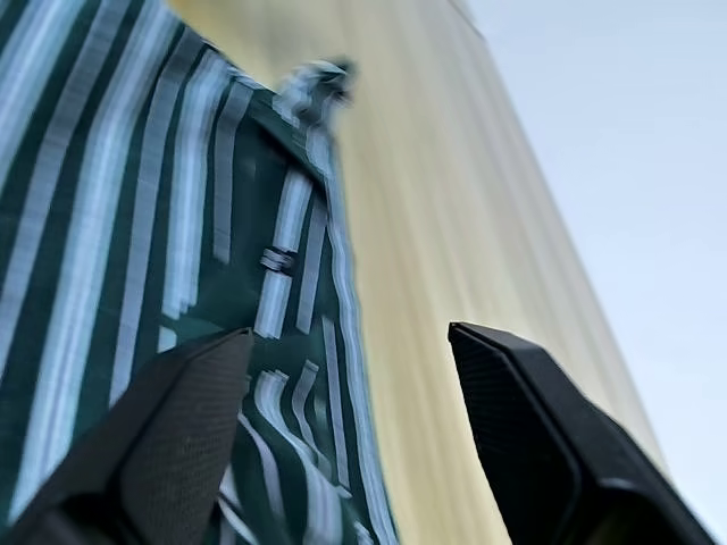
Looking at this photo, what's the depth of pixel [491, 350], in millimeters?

Approximately 74 millimeters.

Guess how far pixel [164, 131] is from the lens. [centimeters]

That's 17.3 centimeters.

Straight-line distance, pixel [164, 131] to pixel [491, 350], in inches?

7.3 inches or so.

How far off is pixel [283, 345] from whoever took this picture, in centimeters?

18.6 centimeters.

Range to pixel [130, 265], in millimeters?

It's roughly 147 millimeters from the lens.

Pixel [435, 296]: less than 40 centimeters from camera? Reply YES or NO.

YES

